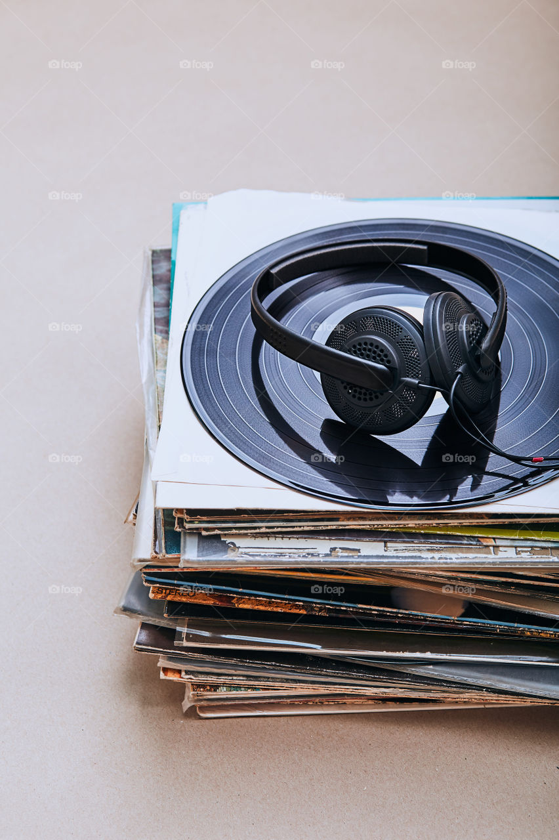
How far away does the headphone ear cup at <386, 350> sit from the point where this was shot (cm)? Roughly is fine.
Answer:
Somewhere near 65 cm.
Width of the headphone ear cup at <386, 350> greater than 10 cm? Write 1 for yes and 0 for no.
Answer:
0
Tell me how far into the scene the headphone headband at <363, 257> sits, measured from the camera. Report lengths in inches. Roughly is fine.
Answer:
31 in, roughly.
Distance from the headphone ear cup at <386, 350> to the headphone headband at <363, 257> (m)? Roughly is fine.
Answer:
Just about 0.16 m.
